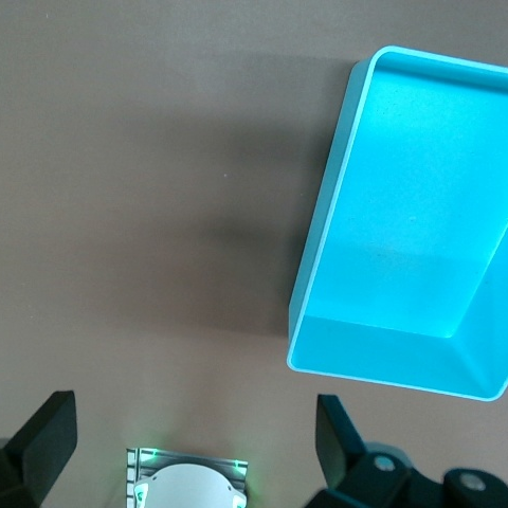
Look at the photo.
**How far ahead along the tool axis is the turquoise bin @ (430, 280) from the TCP (cm)?**
33.4 cm.

**Does the turquoise bin lie left or right of the jaws?**
Right.

